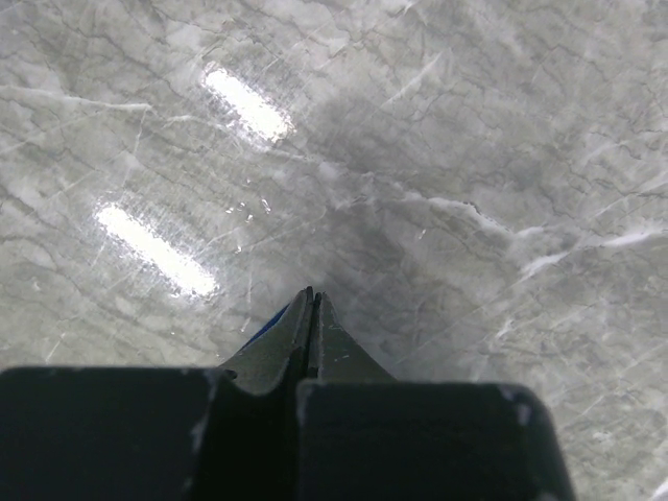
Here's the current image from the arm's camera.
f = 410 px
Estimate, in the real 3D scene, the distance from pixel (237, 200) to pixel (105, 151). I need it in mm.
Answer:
53
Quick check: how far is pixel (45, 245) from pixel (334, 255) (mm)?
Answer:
117
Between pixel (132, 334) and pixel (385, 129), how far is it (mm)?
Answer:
136
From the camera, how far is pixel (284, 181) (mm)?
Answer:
163
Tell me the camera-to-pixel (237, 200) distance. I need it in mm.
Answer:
164
